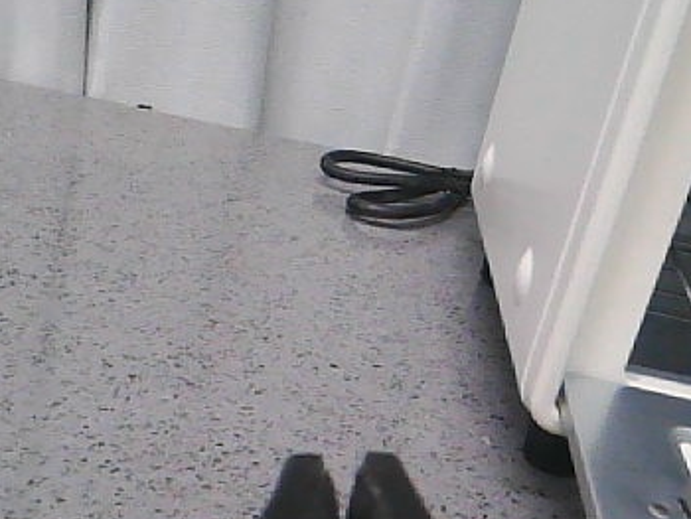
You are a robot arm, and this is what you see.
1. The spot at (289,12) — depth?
0.580 meters
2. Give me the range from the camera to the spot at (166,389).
0.317 meters
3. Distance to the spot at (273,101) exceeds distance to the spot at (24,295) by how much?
0.246 meters
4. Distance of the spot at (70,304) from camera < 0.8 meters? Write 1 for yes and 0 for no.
1
